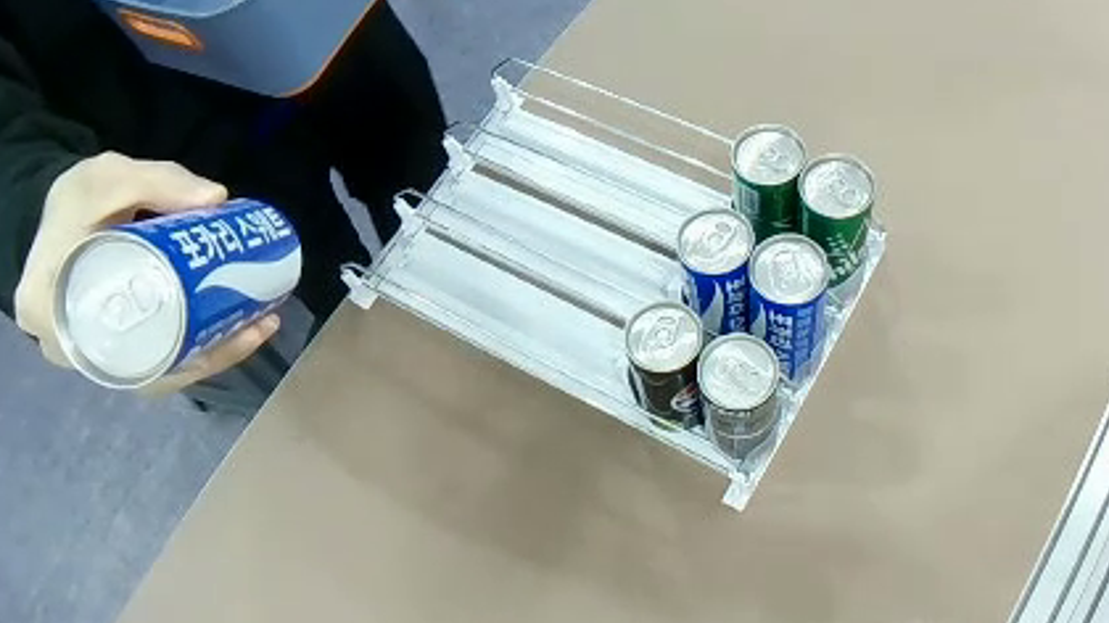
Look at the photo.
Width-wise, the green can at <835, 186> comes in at 4.6 cm.
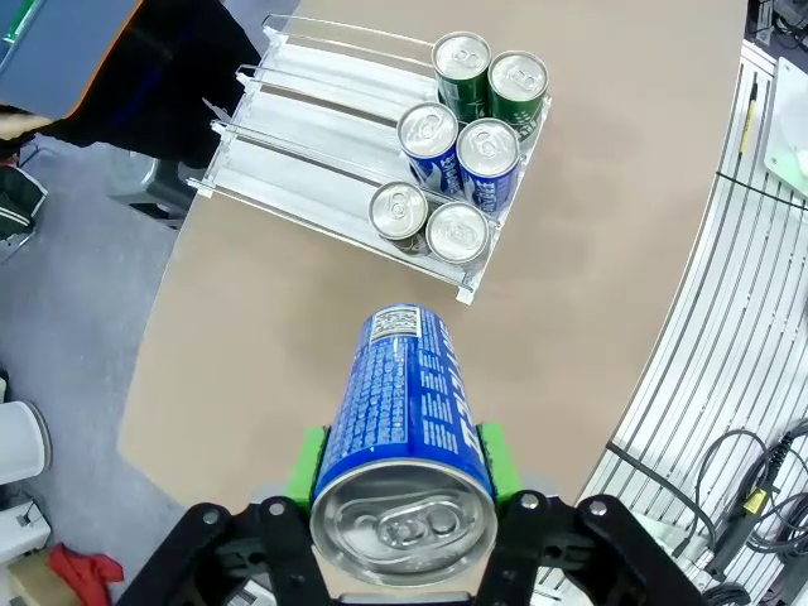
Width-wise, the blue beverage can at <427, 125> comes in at 4.2 cm.
